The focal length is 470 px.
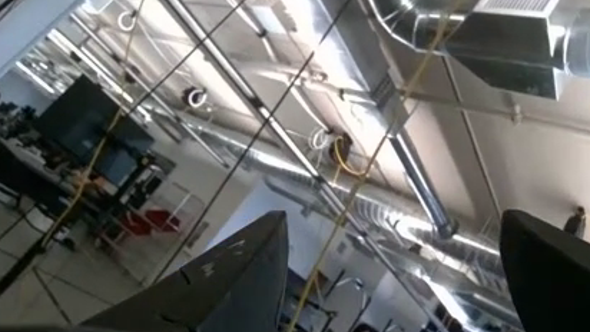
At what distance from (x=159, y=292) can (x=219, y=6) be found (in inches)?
157.33

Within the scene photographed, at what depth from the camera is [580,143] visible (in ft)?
9.051

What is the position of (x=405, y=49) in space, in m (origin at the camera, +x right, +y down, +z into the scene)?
(0.742, -0.777, 3.011)

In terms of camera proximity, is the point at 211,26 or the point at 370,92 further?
the point at 211,26

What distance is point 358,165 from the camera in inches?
179.02

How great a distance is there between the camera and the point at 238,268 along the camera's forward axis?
79 mm

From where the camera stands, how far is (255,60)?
13.285 ft

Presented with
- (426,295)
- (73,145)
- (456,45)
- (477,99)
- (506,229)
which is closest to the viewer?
(506,229)

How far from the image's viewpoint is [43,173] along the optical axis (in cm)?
274.1

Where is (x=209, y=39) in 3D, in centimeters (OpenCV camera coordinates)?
(-72.5, -110.3, 411.8)

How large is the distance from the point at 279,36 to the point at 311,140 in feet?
4.277

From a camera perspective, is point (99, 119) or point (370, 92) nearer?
point (99, 119)

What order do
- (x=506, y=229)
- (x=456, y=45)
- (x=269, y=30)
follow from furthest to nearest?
1. (x=269, y=30)
2. (x=456, y=45)
3. (x=506, y=229)

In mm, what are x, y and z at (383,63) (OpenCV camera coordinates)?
(613, -708, 3151)

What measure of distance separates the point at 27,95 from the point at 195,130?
1.629m

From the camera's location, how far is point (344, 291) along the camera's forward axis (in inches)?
200.51

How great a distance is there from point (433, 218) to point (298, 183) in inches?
68.26

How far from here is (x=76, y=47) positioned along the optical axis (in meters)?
4.884

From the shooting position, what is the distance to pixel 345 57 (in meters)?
2.997

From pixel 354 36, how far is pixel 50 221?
2.169m

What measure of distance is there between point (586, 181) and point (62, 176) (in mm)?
3301

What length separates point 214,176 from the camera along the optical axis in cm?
564.0
